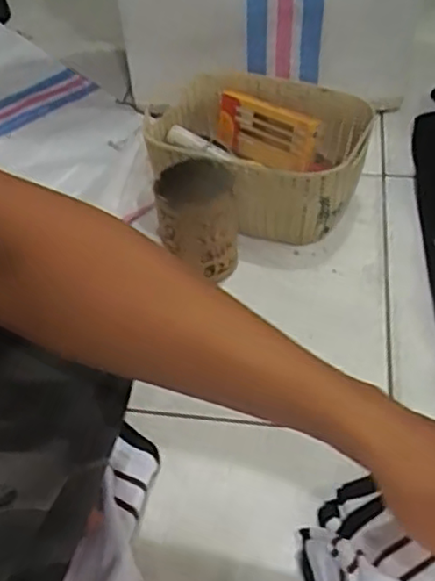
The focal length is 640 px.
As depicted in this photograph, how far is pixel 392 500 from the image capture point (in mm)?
367

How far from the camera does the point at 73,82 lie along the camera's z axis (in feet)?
3.50

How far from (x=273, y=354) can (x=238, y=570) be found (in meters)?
0.23

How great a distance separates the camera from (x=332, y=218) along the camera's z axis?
0.72m

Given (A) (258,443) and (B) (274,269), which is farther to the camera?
(B) (274,269)

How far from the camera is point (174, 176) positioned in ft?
2.36

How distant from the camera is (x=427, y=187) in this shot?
3.347 feet

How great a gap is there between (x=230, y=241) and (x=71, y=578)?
1.200 ft

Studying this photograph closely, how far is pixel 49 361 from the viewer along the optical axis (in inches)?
15.79

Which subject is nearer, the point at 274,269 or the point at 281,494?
the point at 281,494

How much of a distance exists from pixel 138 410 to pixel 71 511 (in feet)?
0.64

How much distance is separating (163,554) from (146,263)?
0.908 feet

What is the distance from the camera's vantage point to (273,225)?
0.74 metres

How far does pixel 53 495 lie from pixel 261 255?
16.67 inches

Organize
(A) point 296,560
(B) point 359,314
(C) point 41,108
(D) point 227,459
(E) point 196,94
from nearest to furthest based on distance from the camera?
1. (A) point 296,560
2. (D) point 227,459
3. (B) point 359,314
4. (E) point 196,94
5. (C) point 41,108

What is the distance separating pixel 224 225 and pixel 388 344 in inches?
8.37

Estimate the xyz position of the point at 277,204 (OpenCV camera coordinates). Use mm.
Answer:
(67, -96, 710)

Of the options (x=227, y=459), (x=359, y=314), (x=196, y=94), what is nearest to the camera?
(x=227, y=459)

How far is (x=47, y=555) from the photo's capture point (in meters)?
0.39

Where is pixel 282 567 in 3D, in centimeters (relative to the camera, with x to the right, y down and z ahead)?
(5.0, 21.3, 48.8)

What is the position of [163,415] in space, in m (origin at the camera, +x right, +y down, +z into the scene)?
(-0.050, 0.117, 0.596)

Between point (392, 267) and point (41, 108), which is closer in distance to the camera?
point (392, 267)

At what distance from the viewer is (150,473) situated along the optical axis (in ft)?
1.76
